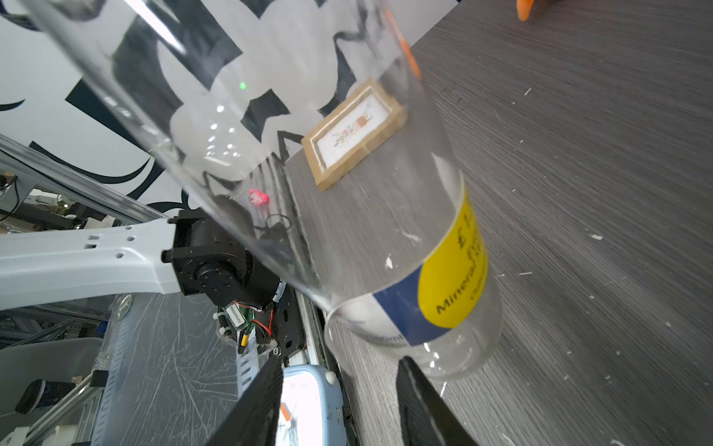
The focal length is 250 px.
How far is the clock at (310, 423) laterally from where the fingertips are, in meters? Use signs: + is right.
-0.031

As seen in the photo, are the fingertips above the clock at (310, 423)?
yes

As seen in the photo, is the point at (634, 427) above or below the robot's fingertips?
below

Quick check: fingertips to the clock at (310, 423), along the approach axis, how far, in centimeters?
6.4

